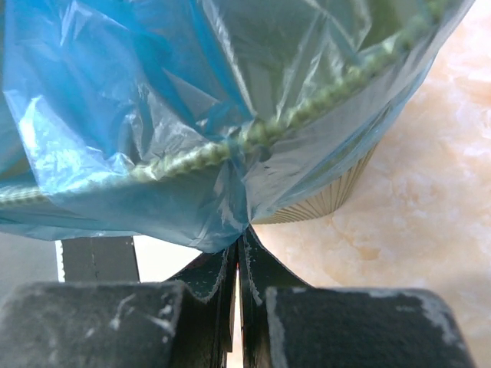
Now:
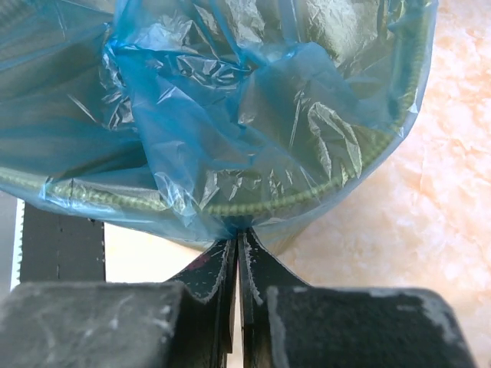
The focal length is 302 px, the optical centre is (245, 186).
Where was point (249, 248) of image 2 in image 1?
on the gripper
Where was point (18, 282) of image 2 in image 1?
hidden
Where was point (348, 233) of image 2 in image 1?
[397, 177]
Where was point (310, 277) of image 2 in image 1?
[353, 236]
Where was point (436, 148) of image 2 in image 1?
out of view
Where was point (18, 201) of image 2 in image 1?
hidden
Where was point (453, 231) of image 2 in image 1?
out of view
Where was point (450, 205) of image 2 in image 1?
out of view
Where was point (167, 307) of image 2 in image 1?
on the gripper
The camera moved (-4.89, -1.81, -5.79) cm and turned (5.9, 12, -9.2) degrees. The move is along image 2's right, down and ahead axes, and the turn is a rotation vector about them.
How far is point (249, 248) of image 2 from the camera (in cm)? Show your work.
Match in image 1: it moves with the camera, so can't triangulate
Depth by eye ≈ 10.5 cm
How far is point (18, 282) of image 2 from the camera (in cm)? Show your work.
Match in image 1: hidden, so can't triangulate
Depth by eye ≈ 40.3 cm
